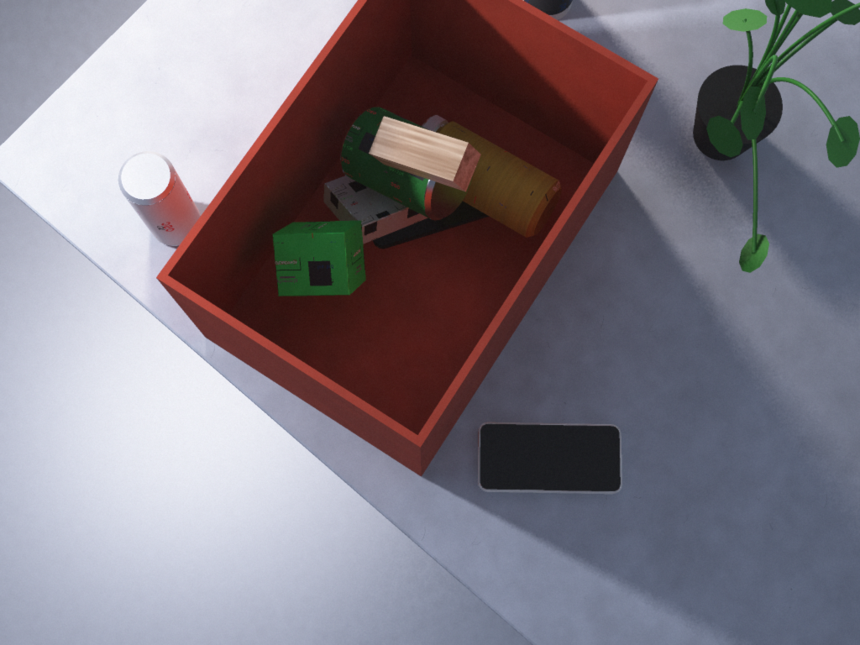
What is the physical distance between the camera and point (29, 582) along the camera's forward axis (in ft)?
6.45

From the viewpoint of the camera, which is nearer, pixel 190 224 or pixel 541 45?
pixel 541 45

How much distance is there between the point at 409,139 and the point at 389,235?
0.18 m

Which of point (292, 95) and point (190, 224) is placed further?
point (190, 224)

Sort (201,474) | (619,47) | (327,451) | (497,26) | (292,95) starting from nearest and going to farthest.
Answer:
1. (292,95)
2. (497,26)
3. (327,451)
4. (619,47)
5. (201,474)

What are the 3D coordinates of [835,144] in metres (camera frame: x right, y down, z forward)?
(0.340, -0.150, 0.967)

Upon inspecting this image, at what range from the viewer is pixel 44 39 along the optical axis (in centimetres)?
220.6

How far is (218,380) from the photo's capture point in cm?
205.1

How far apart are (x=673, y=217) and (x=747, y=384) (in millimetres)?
188

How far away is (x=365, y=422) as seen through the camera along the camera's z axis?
99.7 cm

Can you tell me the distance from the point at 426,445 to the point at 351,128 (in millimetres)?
316

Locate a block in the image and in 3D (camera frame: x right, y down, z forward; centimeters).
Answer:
(425, 153), at (-0.4, -14.8, 100.8)

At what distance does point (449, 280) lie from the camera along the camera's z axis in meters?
1.18

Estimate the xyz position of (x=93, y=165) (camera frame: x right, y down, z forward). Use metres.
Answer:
(-0.353, -0.164, 1.210)

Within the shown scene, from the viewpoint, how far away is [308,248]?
1059mm

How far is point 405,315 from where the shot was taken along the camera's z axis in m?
1.17

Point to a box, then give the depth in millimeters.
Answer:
(319, 258), 1059 millimeters

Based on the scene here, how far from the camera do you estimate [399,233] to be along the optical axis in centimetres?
118.2

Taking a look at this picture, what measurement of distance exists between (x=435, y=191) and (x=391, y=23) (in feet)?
0.61
